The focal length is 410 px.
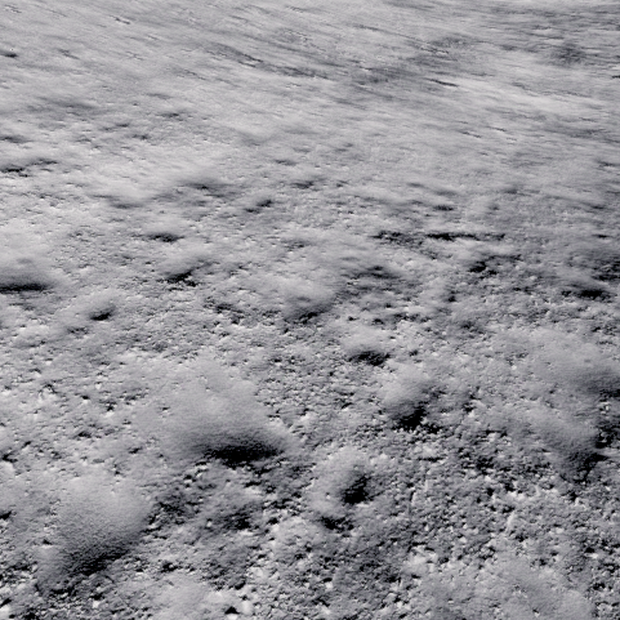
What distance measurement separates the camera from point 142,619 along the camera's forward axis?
12.3ft

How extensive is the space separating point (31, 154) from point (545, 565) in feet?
34.1

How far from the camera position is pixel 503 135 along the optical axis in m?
14.0

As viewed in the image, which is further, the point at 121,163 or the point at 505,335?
the point at 121,163

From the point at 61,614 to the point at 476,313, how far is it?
683cm

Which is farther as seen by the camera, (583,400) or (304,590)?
(583,400)

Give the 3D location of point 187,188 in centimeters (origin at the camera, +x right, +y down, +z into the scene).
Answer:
(-258, -255, 834)

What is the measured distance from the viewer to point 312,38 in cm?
1754

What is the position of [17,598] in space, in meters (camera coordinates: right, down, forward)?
(-2.54, 2.49, 3.63)

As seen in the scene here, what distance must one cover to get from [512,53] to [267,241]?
943 inches

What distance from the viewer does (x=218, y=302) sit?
6425 millimetres

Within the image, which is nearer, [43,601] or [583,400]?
[43,601]

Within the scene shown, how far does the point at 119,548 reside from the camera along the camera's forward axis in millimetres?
4037

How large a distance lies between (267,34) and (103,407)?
56.1 feet

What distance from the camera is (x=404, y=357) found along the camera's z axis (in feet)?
21.2

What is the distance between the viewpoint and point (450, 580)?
4.46 meters

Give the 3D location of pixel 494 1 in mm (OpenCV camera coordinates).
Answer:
(18180, -30561, 39760)

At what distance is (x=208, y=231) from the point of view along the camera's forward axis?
7.55 metres

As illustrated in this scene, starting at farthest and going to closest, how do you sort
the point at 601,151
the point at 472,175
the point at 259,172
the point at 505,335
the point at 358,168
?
1. the point at 601,151
2. the point at 472,175
3. the point at 358,168
4. the point at 259,172
5. the point at 505,335

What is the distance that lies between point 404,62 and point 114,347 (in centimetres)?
1856

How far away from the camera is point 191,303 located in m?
6.29

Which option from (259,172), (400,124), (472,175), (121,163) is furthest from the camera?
(400,124)

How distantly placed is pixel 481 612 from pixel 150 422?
3.93 metres
